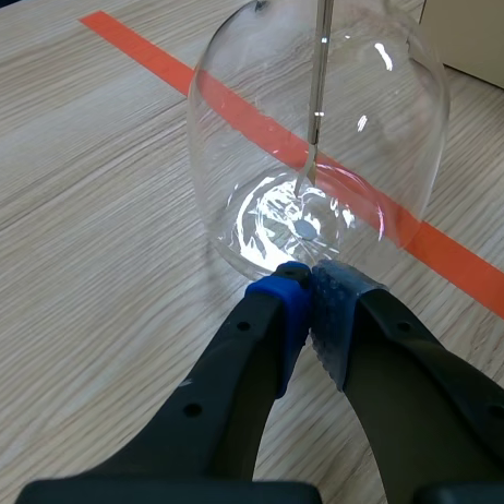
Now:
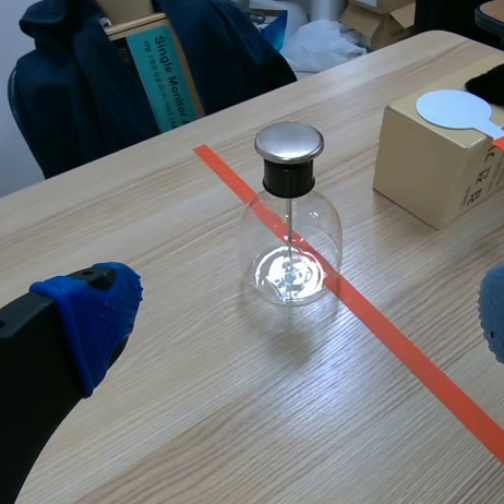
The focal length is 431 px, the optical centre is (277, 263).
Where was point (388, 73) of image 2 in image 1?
out of view
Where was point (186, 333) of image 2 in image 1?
[94, 384]
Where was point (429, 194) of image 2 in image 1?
out of view
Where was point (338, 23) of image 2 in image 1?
out of view
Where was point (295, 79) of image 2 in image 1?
out of view
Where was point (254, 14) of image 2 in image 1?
out of view
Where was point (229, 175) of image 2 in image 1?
[152, 53]
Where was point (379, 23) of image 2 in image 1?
out of view
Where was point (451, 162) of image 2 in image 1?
out of view
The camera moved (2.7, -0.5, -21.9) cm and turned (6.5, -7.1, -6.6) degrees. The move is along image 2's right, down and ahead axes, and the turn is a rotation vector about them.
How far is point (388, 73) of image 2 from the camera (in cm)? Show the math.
Match in image 1: out of view, so can't triangulate
Estimated depth: about 66.7 cm
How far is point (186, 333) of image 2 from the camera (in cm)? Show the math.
Match in image 1: (94, 384)
Lens distortion: small
With the camera's turn undone = (94, 384) rotated by (-6.5, 7.1, 6.6) degrees = (134, 413)
Parallax in y = 413 - 333 = 80 px
Pixels from centre = 413 - 263 = 150 px
Depth = (focal length * move down - pixels from centre * move ahead) / parallax = (431 * (-0.5) - 150 * (-21.9)) / 80 = (-215.5 - (-3285)) / 80 = 3069.5 / 80 = 38.4 cm
